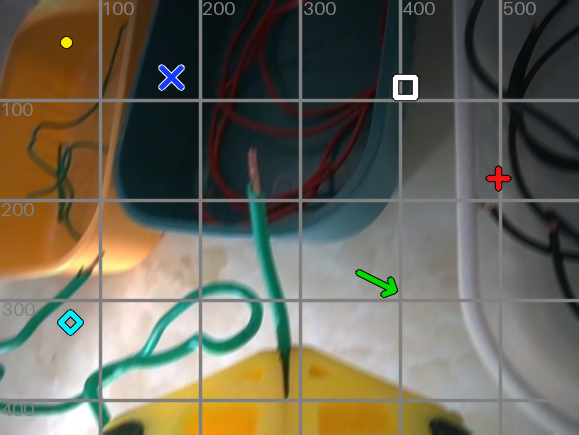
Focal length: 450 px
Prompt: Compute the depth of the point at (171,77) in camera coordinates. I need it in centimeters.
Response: 28.0 centimeters

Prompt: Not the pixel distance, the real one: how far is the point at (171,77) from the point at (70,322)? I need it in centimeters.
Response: 20.4 centimeters

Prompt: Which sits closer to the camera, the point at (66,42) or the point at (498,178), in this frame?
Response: The point at (498,178)

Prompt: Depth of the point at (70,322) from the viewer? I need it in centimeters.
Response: 34.1 centimeters

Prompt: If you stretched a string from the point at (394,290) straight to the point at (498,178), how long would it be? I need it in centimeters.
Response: 7.3 centimeters

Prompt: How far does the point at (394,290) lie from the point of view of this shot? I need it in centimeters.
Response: 22.6 centimeters

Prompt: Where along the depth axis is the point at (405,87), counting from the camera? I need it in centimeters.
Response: 22.2 centimeters

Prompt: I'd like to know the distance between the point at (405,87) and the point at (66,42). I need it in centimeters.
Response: 32.3 centimeters

